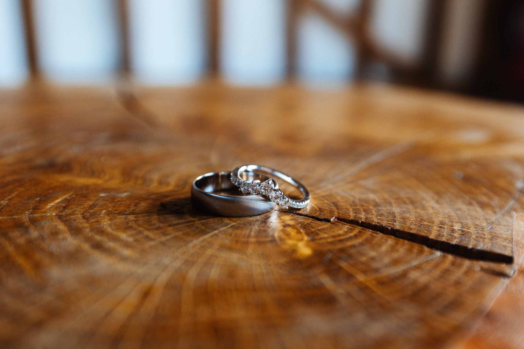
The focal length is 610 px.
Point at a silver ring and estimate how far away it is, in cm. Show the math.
Pixel: (226, 197)
Opposite edges: (191, 189), (276, 205)
Size in pixels = √((276 - 191)² + (205 - 189)²) = 86 px
Physical size ≈ 2.1 cm
Distance from the camera = focal length × physical size / size in pixels = 610 × 2.1 / 86 = 14.9 cm
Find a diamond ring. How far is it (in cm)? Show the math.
Pixel: (270, 185)
Opposite edges: (231, 172), (308, 200)
Size in pixels = √((308 - 231)² + (200 - 172)²) = 82 px
Physical size ≈ 2.1 cm
Distance from the camera = focal length × physical size / size in pixels = 610 × 2.1 / 82 = 15.6 cm
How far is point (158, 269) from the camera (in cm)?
12.5
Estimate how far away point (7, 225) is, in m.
0.141
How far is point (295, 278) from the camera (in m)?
0.124
